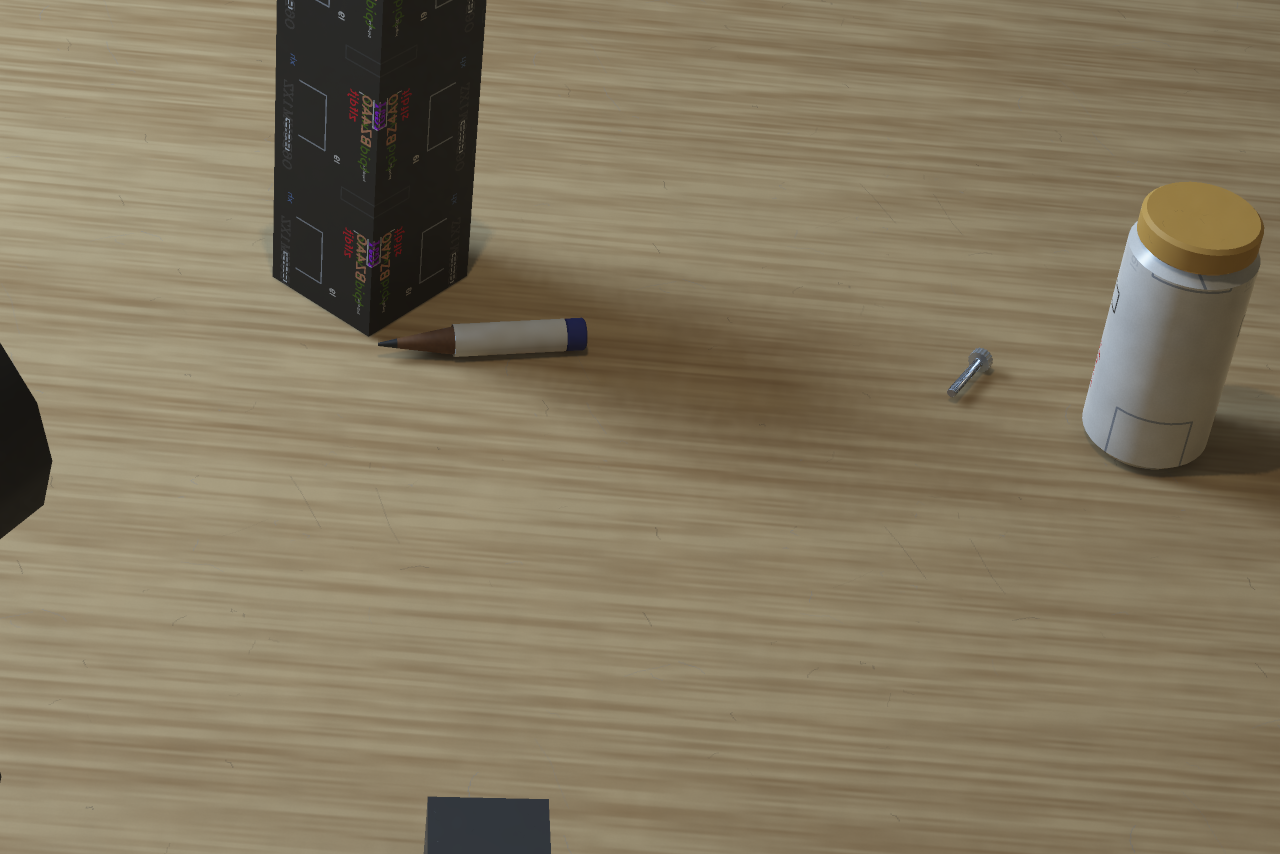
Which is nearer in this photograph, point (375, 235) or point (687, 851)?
point (687, 851)

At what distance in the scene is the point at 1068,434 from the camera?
139.9cm

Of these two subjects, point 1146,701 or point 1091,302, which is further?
point 1091,302

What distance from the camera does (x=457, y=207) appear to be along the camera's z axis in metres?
1.410

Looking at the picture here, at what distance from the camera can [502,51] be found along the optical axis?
1.616 metres

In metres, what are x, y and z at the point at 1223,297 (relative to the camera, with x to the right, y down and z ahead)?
(0.274, -0.061, 1.310)

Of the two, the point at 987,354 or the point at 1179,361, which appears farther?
the point at 987,354

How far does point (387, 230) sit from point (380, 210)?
0.053 feet

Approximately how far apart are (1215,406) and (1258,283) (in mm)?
169

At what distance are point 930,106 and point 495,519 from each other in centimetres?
44.9

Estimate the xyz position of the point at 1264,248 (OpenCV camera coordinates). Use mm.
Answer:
(344, -98, 1539)

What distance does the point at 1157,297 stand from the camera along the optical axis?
131.5 centimetres

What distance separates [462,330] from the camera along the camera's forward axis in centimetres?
138.9

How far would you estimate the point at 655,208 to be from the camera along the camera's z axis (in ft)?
4.961

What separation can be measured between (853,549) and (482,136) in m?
0.369

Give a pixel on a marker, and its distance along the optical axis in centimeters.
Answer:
(499,338), 139.2 centimeters

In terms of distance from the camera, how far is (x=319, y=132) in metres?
1.352

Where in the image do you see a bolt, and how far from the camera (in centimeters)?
(976, 364), 142.2 centimeters

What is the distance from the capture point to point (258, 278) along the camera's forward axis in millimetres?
1432
